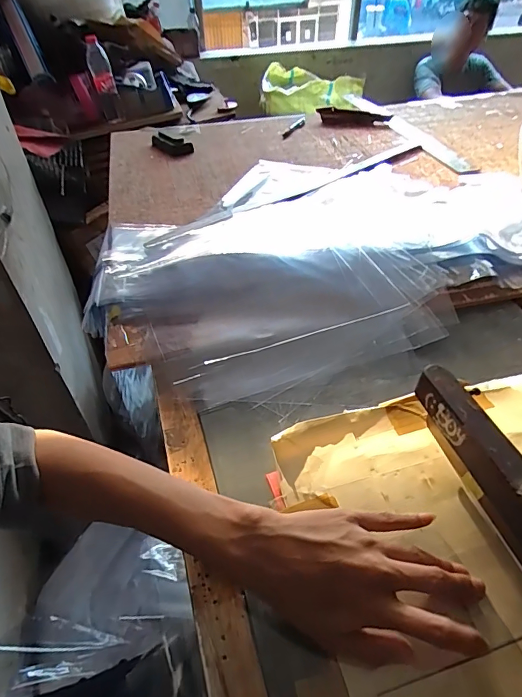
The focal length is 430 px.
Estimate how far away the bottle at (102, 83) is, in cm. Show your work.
Edges: (89, 34), (116, 119)
Actual size ~ 27.5 cm
Size in the image = sqrt((116 - 89)**2 + (119 - 34)**2) = 89 px
Distance = focal length * actual size / size in the image = 430 * 27.5 / 89 = 132.9 cm
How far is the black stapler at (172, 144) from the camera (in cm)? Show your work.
Edges: (151, 140), (193, 152)
Actual size ~ 9.1 cm
Size in the image = sqrt((193 - 151)**2 + (152 - 140)**2) = 44 px
Distance = focal length * actual size / size in the image = 430 * 9.1 / 44 = 88.9 cm
